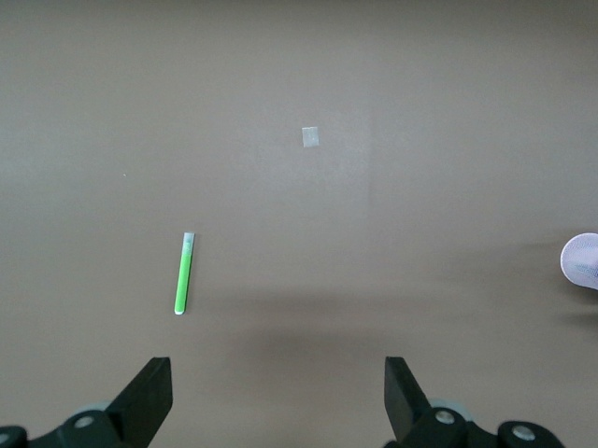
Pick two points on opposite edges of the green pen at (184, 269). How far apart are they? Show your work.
Real size ≈ 13.3 cm
Edges: (179, 314), (189, 232)
Size in pixels = √((189 - 179)² + (314 - 232)²) = 83 px
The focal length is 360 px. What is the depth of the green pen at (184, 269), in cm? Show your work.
Depth = focal length · real size / size in pixels = 360 · 13.3 / 83 = 57.7 cm
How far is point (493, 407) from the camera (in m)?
0.560
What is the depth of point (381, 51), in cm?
54.5
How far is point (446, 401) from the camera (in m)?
0.563
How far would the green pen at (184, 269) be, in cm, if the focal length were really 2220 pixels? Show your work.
Depth = focal length · real size / size in pixels = 2220 · 13.3 / 83 = 355.7 cm
